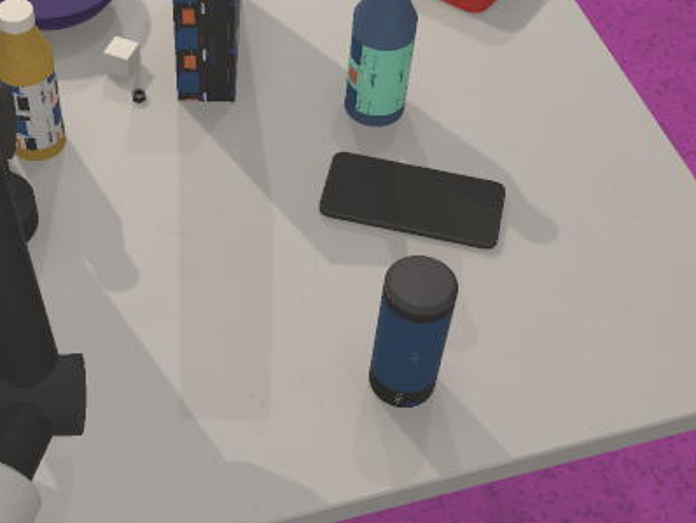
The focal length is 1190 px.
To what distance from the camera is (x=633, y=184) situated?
1.11 m

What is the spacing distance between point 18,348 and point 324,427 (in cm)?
25.3

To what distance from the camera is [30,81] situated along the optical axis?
0.99 meters

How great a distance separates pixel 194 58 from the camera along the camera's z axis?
1.09 metres

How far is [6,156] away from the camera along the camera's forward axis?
91.7 cm

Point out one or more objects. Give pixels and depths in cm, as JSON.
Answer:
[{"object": "cube", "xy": [121, 56], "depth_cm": 112.5}]

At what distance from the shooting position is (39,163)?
1.07 metres

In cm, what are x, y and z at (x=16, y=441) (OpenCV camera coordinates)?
(-22.1, 12.0, 78.7)

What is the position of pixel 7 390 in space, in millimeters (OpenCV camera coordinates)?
(-232, 89, 804)

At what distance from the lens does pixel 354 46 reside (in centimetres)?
107.0

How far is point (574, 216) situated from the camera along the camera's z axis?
3.536ft

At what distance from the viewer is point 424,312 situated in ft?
2.75
